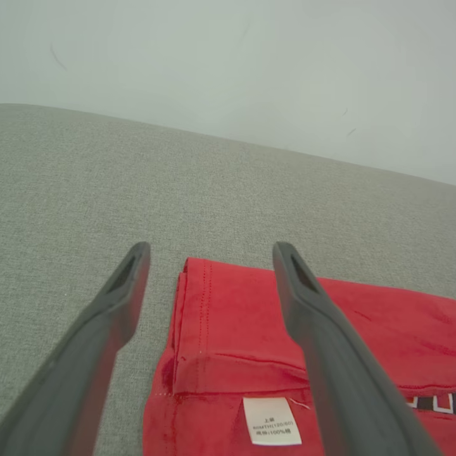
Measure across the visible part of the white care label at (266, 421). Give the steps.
Actual size ≈ 2.5 cm
Edges: (246, 422), (295, 421)
Size in the image = √((295 − 246)² + (422 − 421)²) = 49 px
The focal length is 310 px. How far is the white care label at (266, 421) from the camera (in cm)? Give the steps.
Distance from the camera = focal length × actual size ÷ size in the image = 310 × 2.5 ÷ 49 = 15.8 cm
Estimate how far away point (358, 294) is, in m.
0.25
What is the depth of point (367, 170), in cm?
47.0
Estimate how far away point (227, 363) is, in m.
0.18
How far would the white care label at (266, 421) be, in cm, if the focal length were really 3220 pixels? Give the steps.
Distance from the camera = focal length × actual size ÷ size in the image = 3220 × 2.5 ÷ 49 = 164.3 cm
